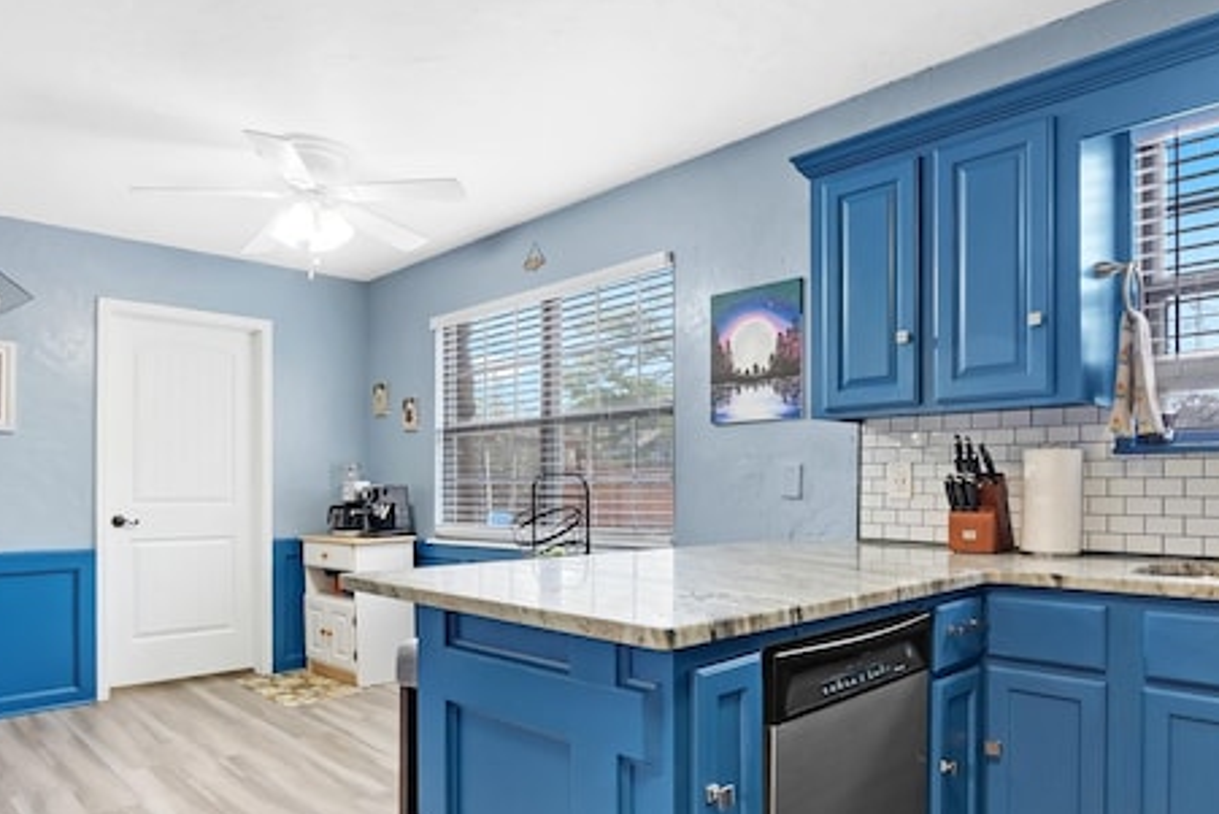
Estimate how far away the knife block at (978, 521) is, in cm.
237.3
